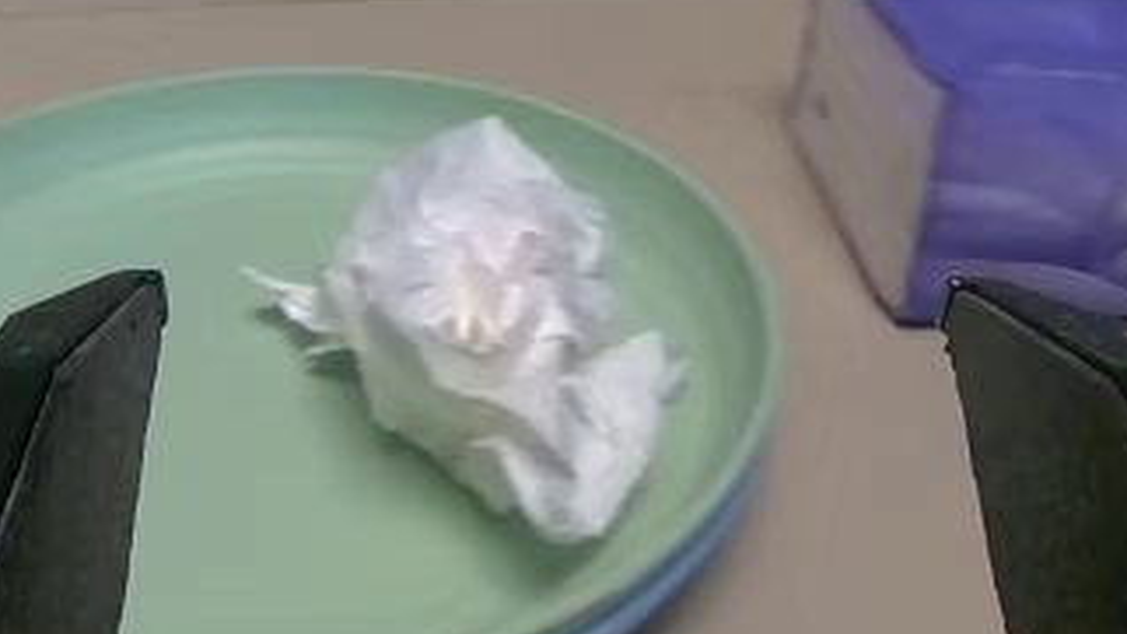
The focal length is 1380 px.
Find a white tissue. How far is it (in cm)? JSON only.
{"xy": [467, 295], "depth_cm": 21.4}
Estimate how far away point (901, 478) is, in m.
0.254
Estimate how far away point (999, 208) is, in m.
0.276
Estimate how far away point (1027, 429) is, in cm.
10.4
